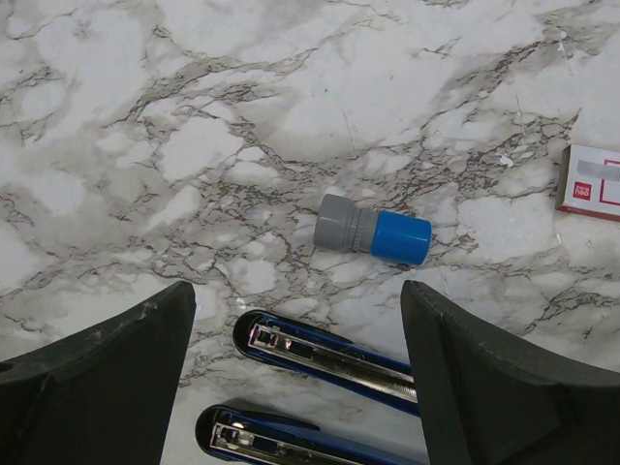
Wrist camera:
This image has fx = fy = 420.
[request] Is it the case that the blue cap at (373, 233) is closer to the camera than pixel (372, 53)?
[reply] yes
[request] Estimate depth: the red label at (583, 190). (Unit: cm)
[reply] ~24.1 cm
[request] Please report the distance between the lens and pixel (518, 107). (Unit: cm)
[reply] ~26.5 cm
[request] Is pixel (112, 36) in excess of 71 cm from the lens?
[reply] no
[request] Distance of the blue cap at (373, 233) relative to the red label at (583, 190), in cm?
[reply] ~12.8 cm
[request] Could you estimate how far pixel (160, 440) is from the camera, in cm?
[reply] ~11.6 cm
